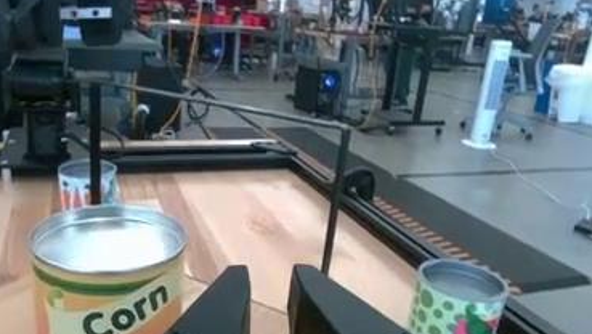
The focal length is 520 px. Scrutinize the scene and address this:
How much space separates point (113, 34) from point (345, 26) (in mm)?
4633

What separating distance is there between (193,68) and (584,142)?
11.702 ft

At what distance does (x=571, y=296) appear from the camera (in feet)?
7.746

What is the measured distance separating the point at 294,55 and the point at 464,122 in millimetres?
1701

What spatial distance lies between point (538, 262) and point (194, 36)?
334.1 centimetres

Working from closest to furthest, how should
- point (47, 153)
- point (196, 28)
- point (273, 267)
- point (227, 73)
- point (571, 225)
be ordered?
point (273, 267)
point (47, 153)
point (571, 225)
point (196, 28)
point (227, 73)

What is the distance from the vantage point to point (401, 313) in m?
0.451

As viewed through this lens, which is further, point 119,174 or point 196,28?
point 196,28

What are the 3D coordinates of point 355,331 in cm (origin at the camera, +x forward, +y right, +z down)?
(7.5, 0.8, 2.4)

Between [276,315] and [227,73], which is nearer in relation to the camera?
[276,315]

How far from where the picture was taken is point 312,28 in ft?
16.260

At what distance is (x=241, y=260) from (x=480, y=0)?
5.156m

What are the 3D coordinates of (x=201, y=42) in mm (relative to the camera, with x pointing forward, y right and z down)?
(4866, -903, -1159)

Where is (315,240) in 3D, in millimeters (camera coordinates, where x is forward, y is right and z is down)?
(577, 19, 81)

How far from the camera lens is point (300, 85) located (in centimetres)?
496.6

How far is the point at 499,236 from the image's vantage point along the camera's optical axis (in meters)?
2.844

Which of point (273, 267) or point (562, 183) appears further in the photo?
point (562, 183)

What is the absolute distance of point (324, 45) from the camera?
5042mm

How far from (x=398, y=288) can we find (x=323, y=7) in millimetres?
4930

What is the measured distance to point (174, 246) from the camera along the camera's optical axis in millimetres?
210

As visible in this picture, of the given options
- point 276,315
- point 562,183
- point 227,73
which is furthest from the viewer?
point 227,73

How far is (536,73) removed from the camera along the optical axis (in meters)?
5.223

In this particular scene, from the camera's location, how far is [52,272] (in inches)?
7.17
